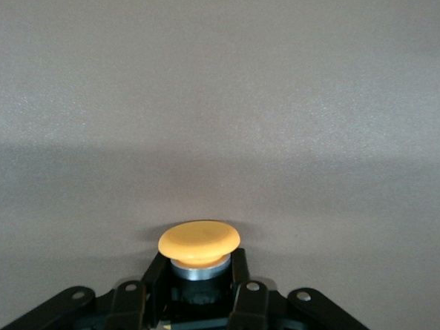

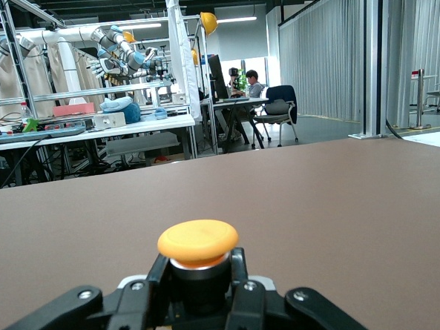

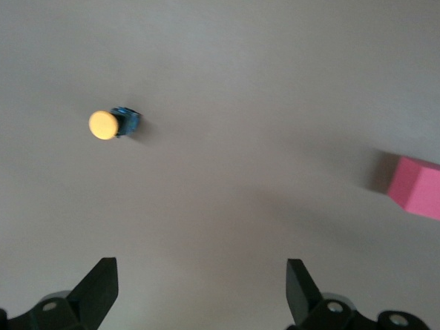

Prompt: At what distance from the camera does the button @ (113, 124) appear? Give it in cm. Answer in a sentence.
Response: Its depth is about 37.8 cm.

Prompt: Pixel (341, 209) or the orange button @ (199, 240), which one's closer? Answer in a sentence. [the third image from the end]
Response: The nearer one is the orange button @ (199, 240).

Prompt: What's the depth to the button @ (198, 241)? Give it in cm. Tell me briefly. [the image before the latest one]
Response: Approximately 11.8 cm.

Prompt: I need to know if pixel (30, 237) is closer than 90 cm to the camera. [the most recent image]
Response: yes

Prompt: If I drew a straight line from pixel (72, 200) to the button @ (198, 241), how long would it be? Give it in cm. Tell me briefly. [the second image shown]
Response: Roughly 39.9 cm.

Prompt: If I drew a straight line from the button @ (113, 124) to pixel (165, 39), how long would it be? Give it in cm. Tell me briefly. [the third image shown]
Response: Straight line: 14.7 cm.

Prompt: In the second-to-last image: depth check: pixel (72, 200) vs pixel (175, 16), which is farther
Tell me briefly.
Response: Looks like pixel (175, 16).

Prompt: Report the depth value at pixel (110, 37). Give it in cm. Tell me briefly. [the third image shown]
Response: About 42.9 cm.

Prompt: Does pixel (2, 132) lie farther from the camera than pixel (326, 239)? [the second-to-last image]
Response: yes

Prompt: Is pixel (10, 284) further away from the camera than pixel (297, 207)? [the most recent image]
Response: yes

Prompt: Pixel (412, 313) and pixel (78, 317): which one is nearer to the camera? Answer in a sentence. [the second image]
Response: Pixel (78, 317) is nearer.

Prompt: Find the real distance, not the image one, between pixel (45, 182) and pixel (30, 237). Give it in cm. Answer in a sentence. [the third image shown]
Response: That's roughly 13.1 cm.

